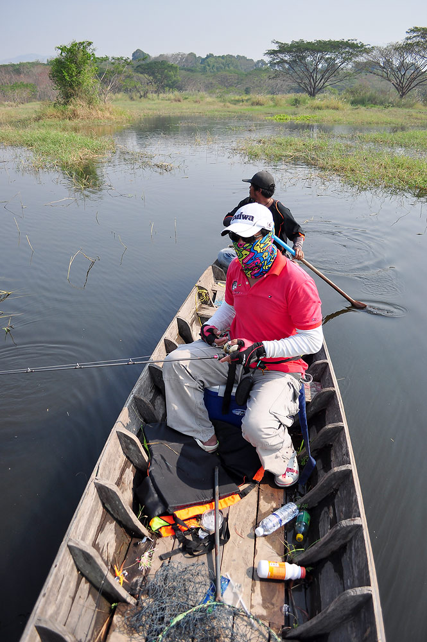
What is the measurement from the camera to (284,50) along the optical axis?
4838 centimetres

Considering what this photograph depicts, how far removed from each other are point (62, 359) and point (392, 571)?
4.99 m

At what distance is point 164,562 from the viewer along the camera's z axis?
9.15 ft

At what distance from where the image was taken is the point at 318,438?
354 centimetres

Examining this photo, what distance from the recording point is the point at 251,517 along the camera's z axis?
312 centimetres

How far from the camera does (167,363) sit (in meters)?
3.56

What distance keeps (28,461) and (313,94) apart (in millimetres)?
58221

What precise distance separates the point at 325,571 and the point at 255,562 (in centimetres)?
50

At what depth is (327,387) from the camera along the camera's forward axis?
4.00 metres

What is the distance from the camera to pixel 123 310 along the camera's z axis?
729 centimetres

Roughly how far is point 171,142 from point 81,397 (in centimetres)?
2065

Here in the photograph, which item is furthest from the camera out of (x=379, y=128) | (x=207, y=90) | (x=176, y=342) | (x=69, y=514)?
(x=207, y=90)

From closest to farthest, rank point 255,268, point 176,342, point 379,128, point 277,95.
point 255,268, point 176,342, point 379,128, point 277,95

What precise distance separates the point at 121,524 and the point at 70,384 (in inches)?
120

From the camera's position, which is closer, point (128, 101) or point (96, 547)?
point (96, 547)

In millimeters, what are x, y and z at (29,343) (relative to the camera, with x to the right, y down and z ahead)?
(-2997, 372, 6234)

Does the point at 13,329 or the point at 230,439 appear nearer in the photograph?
the point at 230,439

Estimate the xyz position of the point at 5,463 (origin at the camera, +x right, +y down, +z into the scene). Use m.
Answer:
(-2.35, 1.61, 4.31)

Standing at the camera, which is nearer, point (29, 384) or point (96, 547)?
point (96, 547)

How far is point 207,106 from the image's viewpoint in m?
45.8

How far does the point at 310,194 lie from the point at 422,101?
40.3m

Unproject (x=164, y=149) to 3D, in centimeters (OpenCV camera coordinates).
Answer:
(-261, -918, 2041)

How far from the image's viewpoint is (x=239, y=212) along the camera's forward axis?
3.21 meters
